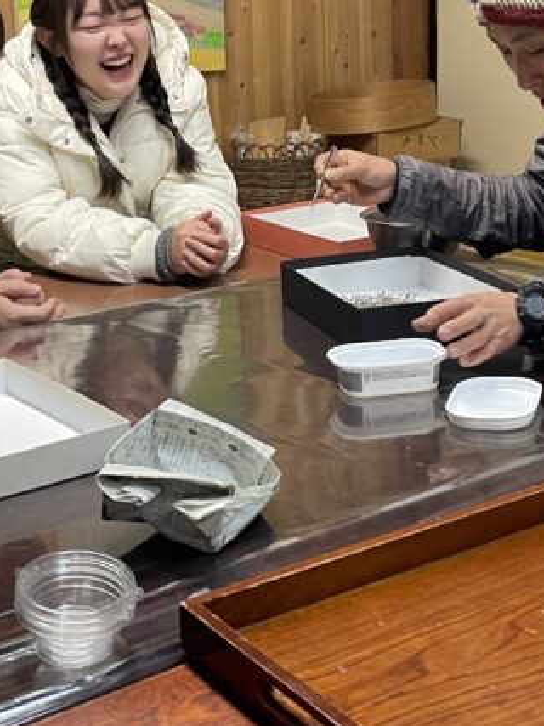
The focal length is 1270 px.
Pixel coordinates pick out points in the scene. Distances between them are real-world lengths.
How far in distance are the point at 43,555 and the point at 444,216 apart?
4.00 ft

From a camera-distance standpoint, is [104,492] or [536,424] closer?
[104,492]

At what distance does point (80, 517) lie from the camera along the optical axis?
111cm

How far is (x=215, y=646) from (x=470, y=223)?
137cm

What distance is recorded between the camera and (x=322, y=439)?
129 centimetres

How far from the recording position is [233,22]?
449 cm

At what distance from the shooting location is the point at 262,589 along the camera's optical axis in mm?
918

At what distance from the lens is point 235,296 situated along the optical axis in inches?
74.9

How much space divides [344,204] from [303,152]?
1485 mm

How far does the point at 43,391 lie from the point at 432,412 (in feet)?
1.36

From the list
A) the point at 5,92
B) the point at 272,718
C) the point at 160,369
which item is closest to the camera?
the point at 272,718

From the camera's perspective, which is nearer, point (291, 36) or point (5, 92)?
point (5, 92)

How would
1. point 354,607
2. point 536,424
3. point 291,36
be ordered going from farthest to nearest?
point 291,36, point 536,424, point 354,607

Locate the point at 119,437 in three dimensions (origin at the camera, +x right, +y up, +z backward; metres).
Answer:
(-0.14, -0.07, -1.16)

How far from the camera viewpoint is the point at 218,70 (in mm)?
4481

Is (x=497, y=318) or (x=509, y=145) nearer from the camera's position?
(x=497, y=318)

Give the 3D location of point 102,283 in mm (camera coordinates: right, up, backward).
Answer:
(-301, 143, -2258)

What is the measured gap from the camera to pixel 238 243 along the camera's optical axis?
236 cm

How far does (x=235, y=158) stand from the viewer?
4300 millimetres

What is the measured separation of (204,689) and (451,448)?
47 centimetres

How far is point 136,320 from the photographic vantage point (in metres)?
1.77

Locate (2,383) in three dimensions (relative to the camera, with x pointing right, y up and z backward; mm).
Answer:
(-300, -22, -1413)

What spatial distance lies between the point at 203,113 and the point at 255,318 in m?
1.17
